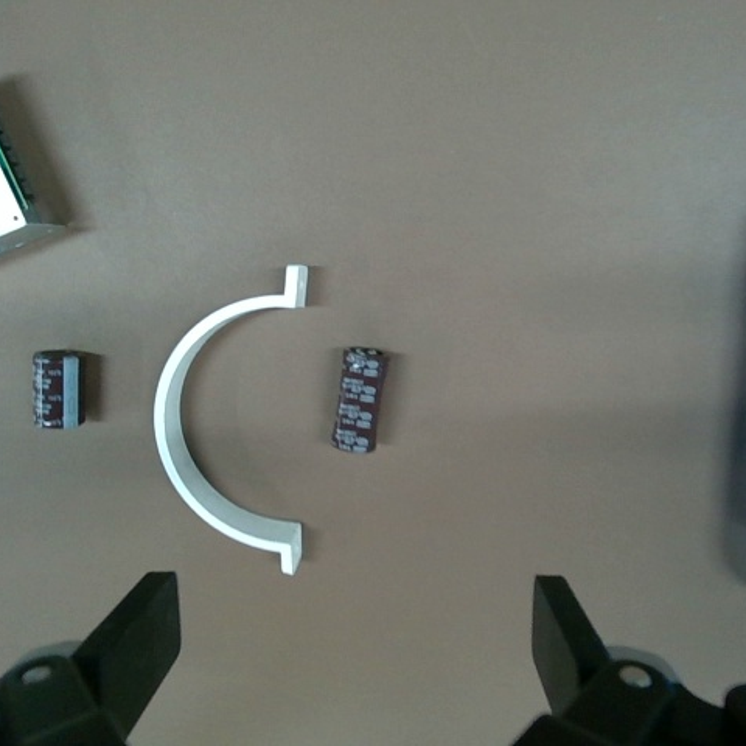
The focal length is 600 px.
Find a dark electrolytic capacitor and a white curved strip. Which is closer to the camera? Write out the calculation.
Dark electrolytic capacitor: at (366, 366), depth ≈ 35.7 cm
White curved strip: at (261, 532), depth ≈ 39.7 cm
Compare the depths: 35.7 < 39.7
Closer to the camera: dark electrolytic capacitor
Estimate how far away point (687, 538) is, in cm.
39.8
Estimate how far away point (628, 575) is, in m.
0.406
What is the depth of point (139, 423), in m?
0.403
